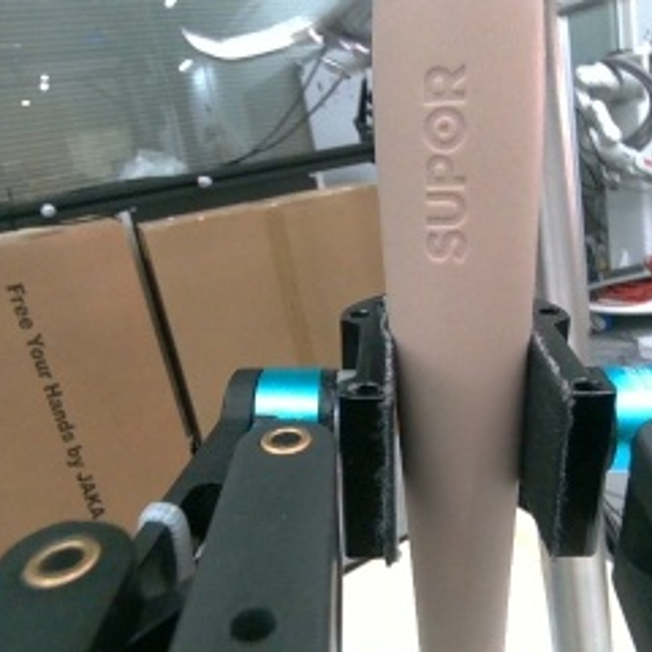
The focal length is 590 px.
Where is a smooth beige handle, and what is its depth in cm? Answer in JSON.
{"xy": [457, 50], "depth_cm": 7.6}
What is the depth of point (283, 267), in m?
1.840
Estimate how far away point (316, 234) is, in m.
1.868
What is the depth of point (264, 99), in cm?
268.3
